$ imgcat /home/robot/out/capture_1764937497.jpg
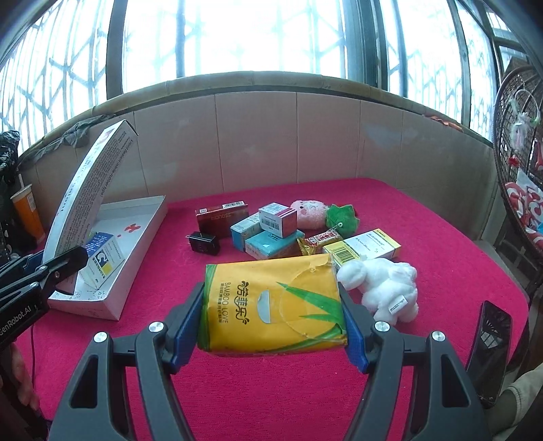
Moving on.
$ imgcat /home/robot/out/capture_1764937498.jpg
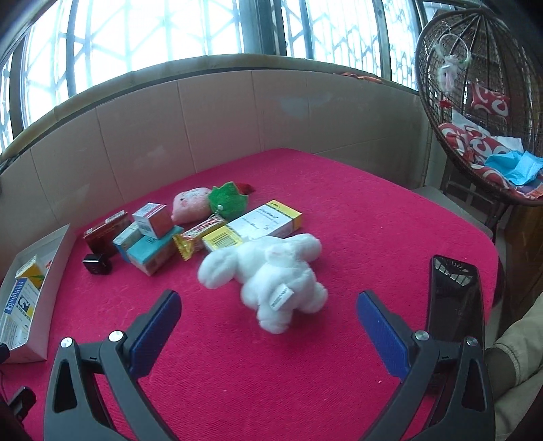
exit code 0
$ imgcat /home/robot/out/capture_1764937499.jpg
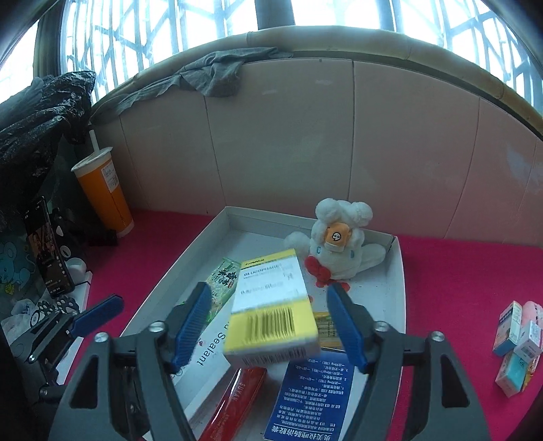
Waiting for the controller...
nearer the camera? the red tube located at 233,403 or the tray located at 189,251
the red tube
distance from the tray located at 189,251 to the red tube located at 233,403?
roughly 7.3 inches
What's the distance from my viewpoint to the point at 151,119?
roughly 10.5 inches
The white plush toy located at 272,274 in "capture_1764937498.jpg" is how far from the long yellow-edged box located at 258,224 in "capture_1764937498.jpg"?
roughly 4.3 inches
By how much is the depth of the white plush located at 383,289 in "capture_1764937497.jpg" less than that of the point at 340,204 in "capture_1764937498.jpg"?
5.0 inches
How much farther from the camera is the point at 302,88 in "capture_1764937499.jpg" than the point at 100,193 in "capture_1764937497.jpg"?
2.6 inches
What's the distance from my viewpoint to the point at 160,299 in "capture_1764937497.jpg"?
roughly 9.3 inches
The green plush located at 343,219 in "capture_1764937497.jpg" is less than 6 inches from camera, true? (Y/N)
N
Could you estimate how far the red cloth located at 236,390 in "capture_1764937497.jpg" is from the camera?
roughly 5.8 inches
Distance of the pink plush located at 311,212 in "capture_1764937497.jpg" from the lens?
roughly 13.2 inches
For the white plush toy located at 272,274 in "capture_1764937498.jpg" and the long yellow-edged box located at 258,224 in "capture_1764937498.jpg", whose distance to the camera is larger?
the long yellow-edged box
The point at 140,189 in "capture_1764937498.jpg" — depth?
roughly 16.4 inches
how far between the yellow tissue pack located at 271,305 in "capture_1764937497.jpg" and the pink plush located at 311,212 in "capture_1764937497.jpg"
roughly 10.3 inches
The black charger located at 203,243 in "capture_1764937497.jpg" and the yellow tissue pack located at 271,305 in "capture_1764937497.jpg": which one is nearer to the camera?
the yellow tissue pack
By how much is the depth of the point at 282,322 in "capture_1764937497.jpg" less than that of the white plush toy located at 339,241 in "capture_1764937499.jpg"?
4.7 inches
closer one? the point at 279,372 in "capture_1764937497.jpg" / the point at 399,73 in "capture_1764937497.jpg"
the point at 279,372 in "capture_1764937497.jpg"
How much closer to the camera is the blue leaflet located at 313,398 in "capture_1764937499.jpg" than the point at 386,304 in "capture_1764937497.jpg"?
2.7 inches
